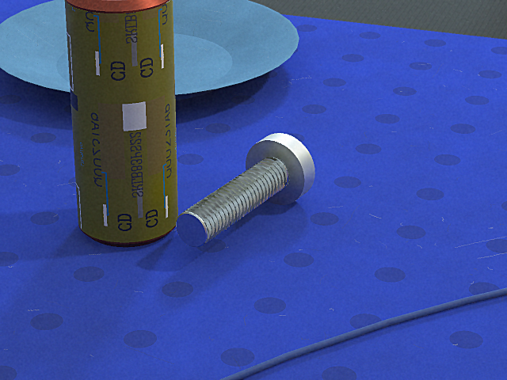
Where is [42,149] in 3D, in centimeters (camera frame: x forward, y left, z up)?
(84.3, 12.6, 2.4)

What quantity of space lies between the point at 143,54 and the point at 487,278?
0.204 meters

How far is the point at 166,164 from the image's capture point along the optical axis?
721 mm

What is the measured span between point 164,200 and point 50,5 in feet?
1.091

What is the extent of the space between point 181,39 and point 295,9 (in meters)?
2.529

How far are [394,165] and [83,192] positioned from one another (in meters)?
0.196

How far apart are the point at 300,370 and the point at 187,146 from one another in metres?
0.247

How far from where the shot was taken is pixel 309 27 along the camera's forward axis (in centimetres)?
103.5

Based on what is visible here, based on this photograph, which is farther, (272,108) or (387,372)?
(272,108)

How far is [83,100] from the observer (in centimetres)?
70.0

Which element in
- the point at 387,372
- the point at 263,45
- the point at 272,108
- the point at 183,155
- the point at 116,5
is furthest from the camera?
the point at 263,45

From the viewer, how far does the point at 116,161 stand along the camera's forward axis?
0.707 metres

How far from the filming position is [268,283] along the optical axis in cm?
70.0

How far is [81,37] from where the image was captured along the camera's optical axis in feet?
2.246

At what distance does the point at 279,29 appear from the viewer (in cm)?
97.5

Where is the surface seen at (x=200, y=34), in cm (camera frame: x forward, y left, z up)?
(100.5, 3.7, 11.1)

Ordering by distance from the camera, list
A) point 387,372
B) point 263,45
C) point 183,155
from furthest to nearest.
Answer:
point 263,45 → point 183,155 → point 387,372

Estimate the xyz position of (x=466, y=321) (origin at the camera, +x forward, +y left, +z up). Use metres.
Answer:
(0.669, -0.101, -0.062)

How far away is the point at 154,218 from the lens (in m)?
0.727

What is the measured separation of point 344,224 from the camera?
0.757 m

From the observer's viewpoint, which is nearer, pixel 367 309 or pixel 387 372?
pixel 387 372

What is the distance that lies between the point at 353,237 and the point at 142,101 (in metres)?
0.136
